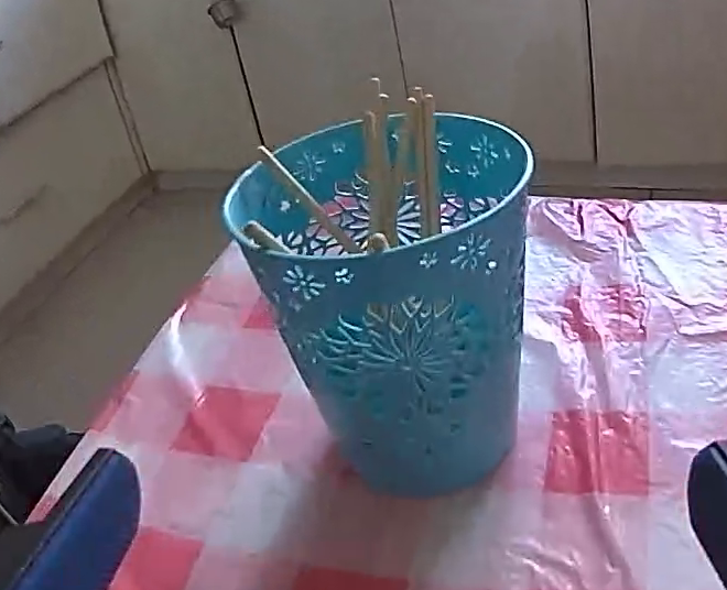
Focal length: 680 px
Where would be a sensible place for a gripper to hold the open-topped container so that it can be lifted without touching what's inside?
By its rim, away from the sticks
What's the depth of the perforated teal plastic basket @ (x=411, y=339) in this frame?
Close to 0.9 ft.
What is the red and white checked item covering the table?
A shiny plastic tablecloth
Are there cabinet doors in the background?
Yes, pale ones
